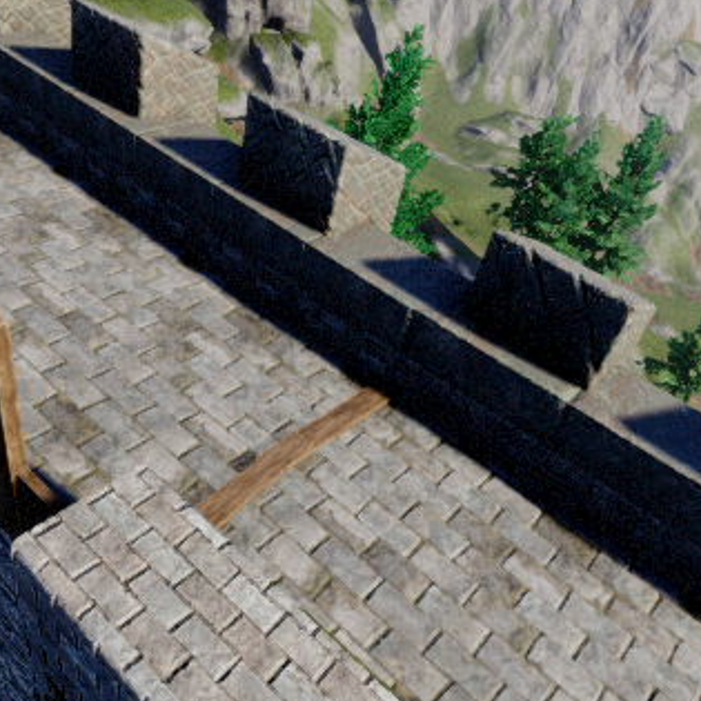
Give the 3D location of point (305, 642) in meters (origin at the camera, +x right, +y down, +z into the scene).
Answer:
(-0.26, 1.65, 3.93)

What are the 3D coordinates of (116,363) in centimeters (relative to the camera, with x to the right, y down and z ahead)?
(-226, 14, 680)

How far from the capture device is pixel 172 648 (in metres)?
3.74

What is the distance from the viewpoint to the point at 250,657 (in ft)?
12.5

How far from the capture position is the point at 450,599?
5542 millimetres

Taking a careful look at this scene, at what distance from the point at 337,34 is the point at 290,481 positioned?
68.3 metres

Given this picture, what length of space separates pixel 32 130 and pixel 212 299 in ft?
13.3

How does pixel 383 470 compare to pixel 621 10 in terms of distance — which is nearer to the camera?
pixel 383 470

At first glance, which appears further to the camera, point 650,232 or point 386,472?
point 650,232

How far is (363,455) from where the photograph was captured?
6.55 metres

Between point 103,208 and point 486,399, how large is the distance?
17.7ft

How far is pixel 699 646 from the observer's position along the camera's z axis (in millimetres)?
5692

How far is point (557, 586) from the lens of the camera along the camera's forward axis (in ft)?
19.3

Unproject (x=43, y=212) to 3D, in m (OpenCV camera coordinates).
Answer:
(-3.71, -1.64, 8.56)

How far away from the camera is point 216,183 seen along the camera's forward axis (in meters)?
7.77

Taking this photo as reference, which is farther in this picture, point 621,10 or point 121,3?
point 621,10

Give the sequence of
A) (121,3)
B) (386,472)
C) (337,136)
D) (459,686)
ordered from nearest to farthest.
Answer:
(459,686) → (386,472) → (337,136) → (121,3)

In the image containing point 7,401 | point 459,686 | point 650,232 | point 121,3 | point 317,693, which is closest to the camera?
point 317,693

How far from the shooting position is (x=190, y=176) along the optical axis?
794cm

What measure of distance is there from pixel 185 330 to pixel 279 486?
2235 millimetres

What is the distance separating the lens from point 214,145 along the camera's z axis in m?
8.45

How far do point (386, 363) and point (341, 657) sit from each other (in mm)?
3641

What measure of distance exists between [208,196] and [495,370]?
373cm
